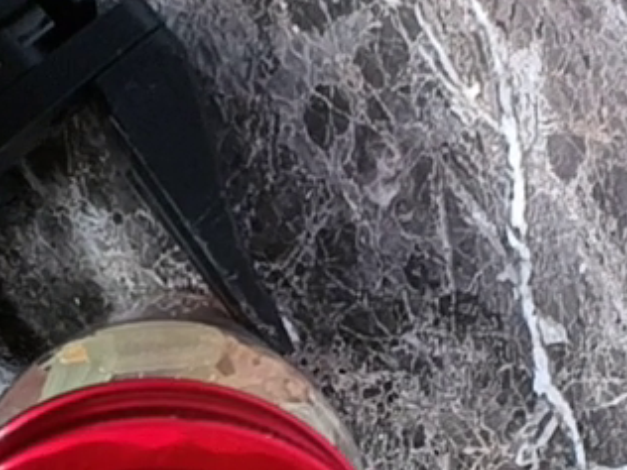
Camera-to-spot at (66, 312) range (mm)?
194 millimeters
Estimate the distance between the camera and the spot at (102, 223). Answer in mm.
197 millimeters
does the camera sit more than 76 millimeters from the spot at (191, 252)
Return a boolean.
True
how about the spot at (344, 270), is it farther than 280 millimeters from the camera
Return a boolean.
False
Range to the spot at (544, 453) (mm)?
221 millimeters
Give me the depth of the spot at (350, 40). Answer in mm.
211 millimeters
Need depth of the spot at (304, 86) from the camera. Answer in mm.
208 millimeters
The spot at (102, 223) and the spot at (304, 86): distance (mm)?
75 millimeters
